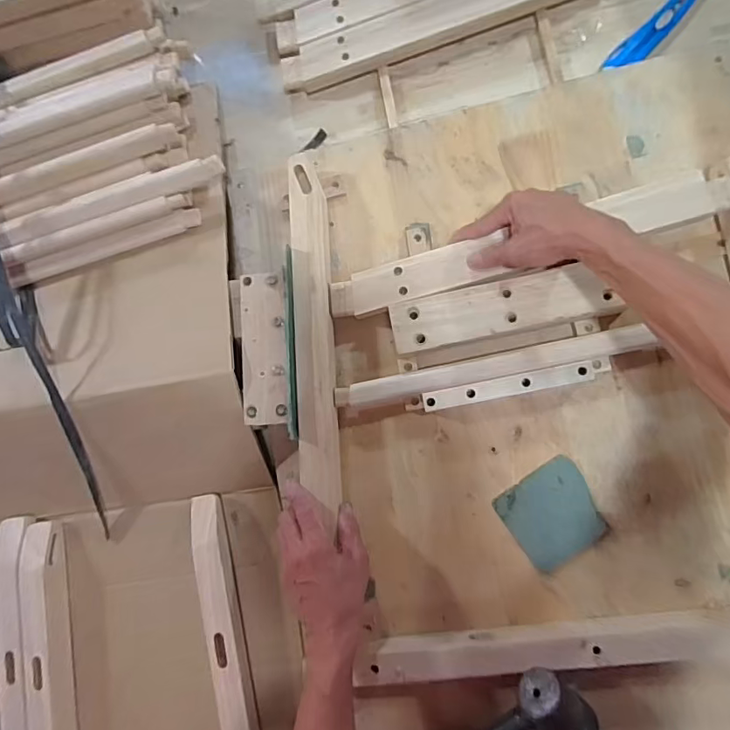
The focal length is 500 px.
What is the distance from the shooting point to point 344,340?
599 millimetres

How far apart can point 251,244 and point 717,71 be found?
0.58m

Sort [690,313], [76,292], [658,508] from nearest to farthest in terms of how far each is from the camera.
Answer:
1. [690,313]
2. [658,508]
3. [76,292]

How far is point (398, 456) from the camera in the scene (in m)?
0.58

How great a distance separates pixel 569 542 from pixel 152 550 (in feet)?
1.67

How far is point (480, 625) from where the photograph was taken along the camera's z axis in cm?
54.0

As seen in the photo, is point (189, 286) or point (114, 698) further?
point (114, 698)

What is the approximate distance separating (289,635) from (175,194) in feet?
1.76

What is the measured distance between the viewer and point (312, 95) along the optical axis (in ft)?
2.20

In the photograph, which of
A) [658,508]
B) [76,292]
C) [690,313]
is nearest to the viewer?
[690,313]

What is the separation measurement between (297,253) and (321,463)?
0.24 m

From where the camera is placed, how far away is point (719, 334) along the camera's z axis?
0.36 meters

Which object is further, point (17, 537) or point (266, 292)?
point (17, 537)

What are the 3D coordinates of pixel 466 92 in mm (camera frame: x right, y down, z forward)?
(132, -353, 649)

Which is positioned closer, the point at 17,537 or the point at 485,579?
the point at 485,579

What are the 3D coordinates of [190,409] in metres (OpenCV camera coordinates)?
(-0.196, 0.051, 0.565)

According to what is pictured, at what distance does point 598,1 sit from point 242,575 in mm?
834

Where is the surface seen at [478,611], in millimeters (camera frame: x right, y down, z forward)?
(124, 268, 544)

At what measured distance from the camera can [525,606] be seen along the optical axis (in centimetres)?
53.9

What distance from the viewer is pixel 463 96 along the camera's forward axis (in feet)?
2.13

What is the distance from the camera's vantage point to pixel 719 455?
0.53 meters

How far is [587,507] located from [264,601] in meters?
0.39

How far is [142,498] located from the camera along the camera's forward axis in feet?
2.05
